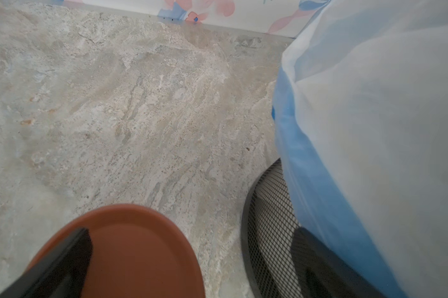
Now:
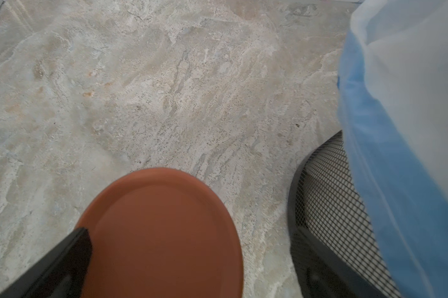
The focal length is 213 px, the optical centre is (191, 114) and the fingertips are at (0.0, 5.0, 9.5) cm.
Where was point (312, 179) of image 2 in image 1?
[261, 202]
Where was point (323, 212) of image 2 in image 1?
[273, 233]
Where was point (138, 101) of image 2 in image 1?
[87, 129]
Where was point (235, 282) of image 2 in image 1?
out of view
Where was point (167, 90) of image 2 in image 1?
[120, 116]
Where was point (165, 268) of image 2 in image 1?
out of view
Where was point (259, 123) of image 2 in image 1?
[213, 148]
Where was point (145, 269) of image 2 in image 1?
out of view
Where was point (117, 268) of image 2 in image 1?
out of view
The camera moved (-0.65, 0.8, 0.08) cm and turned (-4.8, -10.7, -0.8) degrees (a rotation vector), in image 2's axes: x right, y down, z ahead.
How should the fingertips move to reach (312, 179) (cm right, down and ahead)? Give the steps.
In image 1: (261, 202)
Lens distortion: small, but non-square pixels can throw off triangulation
Depth by eye ≈ 20.4 cm
Right of the camera ≈ 11.5 cm
Down from the camera ≈ 5.8 cm
From the fingertips = (right, down, depth) − fingertips = (11.5, 5.8, 20.4) − (0.0, 5.0, 9.5) = (11.5, 0.8, 10.9) cm
Between the fingers? no
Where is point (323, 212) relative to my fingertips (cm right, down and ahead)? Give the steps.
In image 1: (273, 233)
Lens distortion: small, but non-square pixels can throw off triangulation
Depth by eye ≈ 17.9 cm
Right of the camera ≈ 11.1 cm
Down from the camera ≈ 7.7 cm
From the fingertips = (right, down, depth) − fingertips = (11.1, 7.7, 17.9) − (0.0, 5.0, 9.5) = (11.1, 2.7, 8.4) cm
Between the fingers? no
